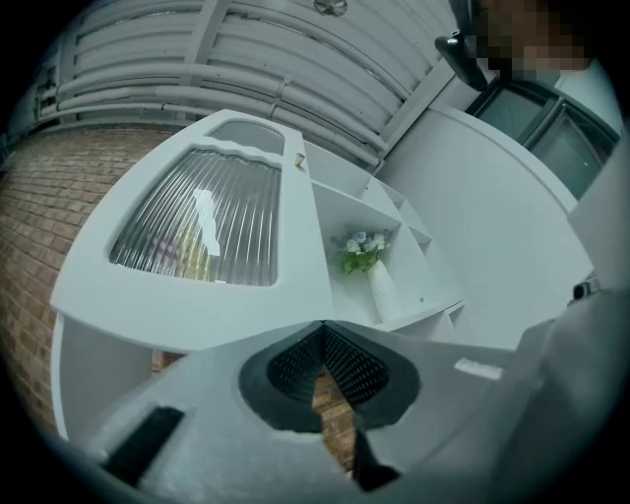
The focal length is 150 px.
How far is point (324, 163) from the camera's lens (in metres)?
0.58

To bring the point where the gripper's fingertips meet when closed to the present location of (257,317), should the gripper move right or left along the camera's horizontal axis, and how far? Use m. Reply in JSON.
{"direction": "left", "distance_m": 0.059}

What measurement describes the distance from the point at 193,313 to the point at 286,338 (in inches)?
3.55

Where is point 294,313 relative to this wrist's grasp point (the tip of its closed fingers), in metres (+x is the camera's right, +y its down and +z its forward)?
(-0.028, 0.003, 0.014)

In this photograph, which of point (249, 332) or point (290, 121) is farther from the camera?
point (290, 121)

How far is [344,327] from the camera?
95mm

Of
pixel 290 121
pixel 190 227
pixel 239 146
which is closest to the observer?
pixel 190 227

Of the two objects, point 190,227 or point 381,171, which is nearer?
point 190,227

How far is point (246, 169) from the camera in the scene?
0.721 ft

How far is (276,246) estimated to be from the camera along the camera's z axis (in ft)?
0.52

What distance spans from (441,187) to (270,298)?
1276mm

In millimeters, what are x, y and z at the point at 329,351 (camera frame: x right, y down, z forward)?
(9, 73, 94)

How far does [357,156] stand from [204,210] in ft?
4.30

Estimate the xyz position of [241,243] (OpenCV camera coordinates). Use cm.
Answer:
(-8.2, -0.7, 15.1)

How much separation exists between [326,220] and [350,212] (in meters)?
0.08

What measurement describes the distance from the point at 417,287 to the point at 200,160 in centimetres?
62.5

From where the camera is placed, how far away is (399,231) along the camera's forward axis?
0.51 metres

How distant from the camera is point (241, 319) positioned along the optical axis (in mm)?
110

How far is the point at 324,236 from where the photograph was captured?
49.8 cm

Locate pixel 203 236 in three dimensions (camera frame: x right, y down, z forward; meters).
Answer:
(-0.125, -0.015, 0.139)

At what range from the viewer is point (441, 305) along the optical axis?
13.14 inches

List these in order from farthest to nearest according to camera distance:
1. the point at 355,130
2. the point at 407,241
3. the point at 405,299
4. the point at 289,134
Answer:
the point at 355,130
the point at 407,241
the point at 405,299
the point at 289,134

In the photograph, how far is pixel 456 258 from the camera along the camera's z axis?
713mm

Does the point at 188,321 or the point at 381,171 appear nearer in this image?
the point at 188,321

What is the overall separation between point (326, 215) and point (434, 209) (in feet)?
3.12

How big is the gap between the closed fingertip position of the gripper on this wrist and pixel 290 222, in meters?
0.11

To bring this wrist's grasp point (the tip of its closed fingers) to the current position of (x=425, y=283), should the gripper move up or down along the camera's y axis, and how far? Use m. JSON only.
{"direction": "down", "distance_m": 0.052}
